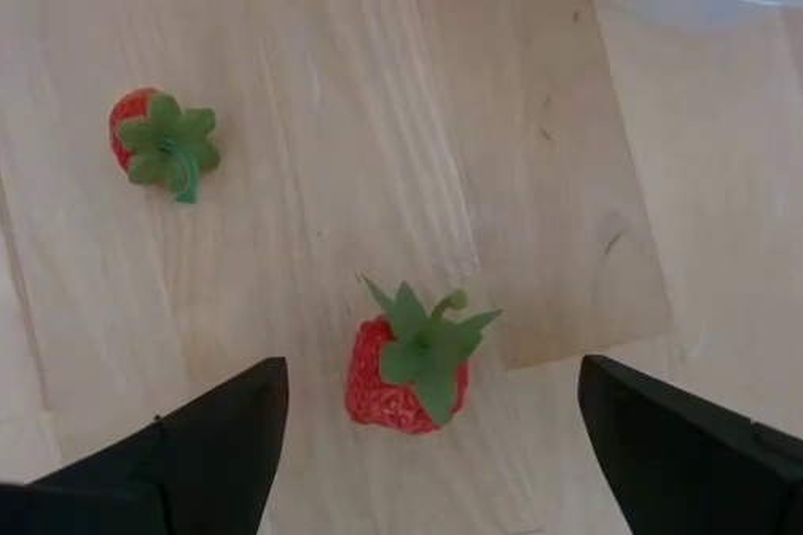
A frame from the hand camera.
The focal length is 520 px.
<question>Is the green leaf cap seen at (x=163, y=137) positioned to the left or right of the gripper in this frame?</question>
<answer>left</answer>
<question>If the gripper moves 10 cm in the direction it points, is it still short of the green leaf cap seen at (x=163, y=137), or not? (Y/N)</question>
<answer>N.</answer>
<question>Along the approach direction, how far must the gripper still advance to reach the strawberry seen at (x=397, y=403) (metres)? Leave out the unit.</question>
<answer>0.014</answer>
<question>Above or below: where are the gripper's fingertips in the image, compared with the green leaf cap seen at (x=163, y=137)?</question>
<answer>Below.</answer>
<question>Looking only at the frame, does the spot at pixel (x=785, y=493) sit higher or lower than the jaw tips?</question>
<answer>Lower.</answer>
